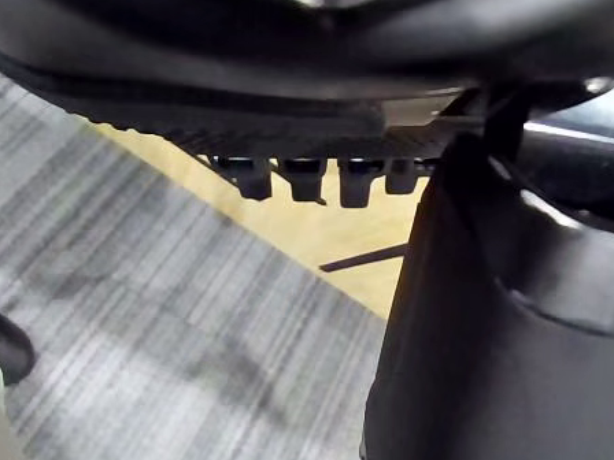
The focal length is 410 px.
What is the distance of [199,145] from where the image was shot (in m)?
0.08

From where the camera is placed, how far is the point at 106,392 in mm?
525

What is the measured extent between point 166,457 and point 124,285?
0.23 m

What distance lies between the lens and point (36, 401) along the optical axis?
49.8 centimetres

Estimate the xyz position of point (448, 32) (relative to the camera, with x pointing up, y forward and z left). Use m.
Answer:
(0.022, 0.045, -0.016)

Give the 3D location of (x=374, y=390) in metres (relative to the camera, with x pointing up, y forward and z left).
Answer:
(-0.034, 0.085, -0.014)

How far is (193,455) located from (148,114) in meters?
0.60

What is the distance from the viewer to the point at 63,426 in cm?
50.4

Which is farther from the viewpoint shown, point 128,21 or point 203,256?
point 203,256

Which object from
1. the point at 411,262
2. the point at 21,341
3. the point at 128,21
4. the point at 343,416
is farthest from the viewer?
the point at 343,416

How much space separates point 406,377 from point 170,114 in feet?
0.18

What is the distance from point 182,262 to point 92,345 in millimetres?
147

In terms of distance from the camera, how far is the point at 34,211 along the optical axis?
20.78 inches

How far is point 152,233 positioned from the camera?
0.57 meters

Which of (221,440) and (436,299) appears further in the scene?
(221,440)

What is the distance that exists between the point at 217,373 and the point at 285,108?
1.894 ft

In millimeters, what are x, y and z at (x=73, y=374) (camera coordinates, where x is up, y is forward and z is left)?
(-175, 515, 281)

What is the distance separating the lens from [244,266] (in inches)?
24.25

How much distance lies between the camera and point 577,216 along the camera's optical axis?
4.5 centimetres

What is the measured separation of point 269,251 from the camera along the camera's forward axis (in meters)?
0.63

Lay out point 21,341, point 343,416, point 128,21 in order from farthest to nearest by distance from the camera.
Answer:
point 343,416
point 21,341
point 128,21

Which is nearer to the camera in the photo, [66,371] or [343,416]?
[66,371]

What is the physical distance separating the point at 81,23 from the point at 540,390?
0.07m
